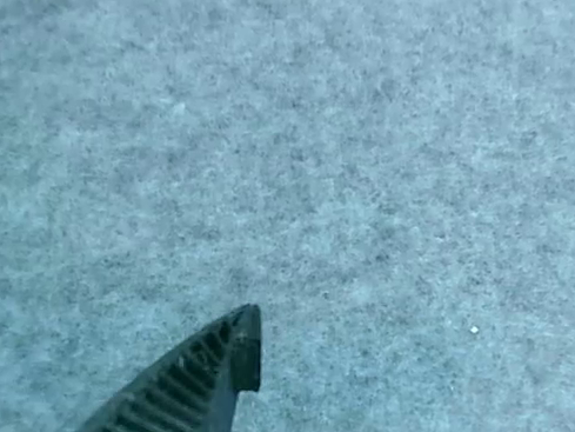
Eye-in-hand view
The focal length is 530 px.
Looking through the camera, pixel (388, 33) is about 0.175 meters away.
A string stretched from pixel (547, 153) to pixel (447, 60) would measure 0.044 meters.
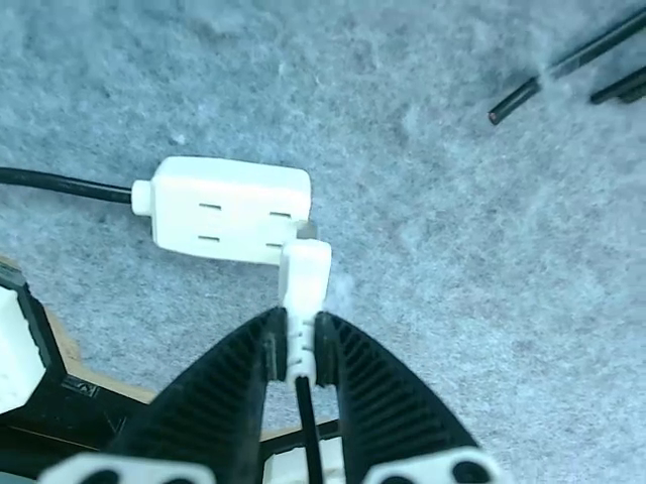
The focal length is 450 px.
Looking through the camera, pixel (21, 459) is about 0.228 meters away.
A string stretched from pixel (434, 281) to pixel (153, 58) would measure 0.128 meters.
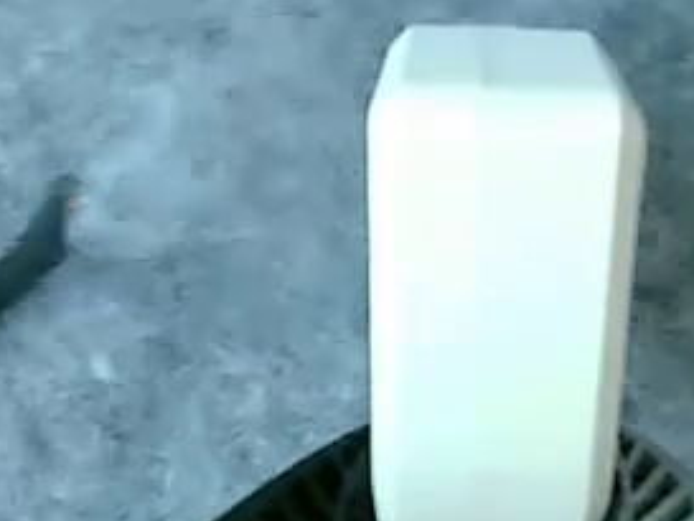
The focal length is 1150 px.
Looking through the camera, pixel (120, 252) is about 0.142 meters away.
A string stretched from pixel (301, 479) to pixel (631, 85) would measure 0.056 meters.
